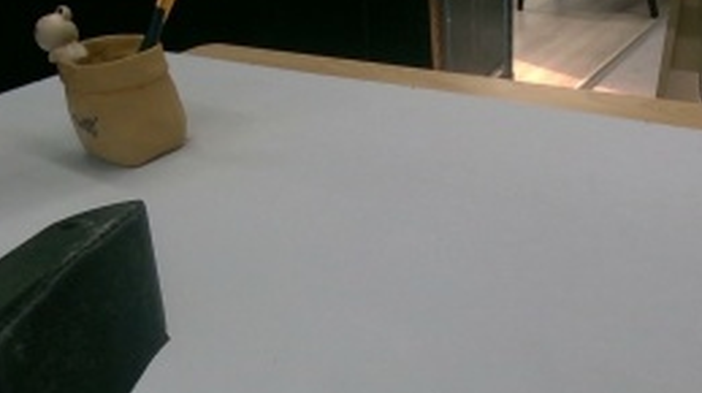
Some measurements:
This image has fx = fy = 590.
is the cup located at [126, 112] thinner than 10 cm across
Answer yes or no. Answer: yes
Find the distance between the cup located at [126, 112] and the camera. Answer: approximately 40.6 cm
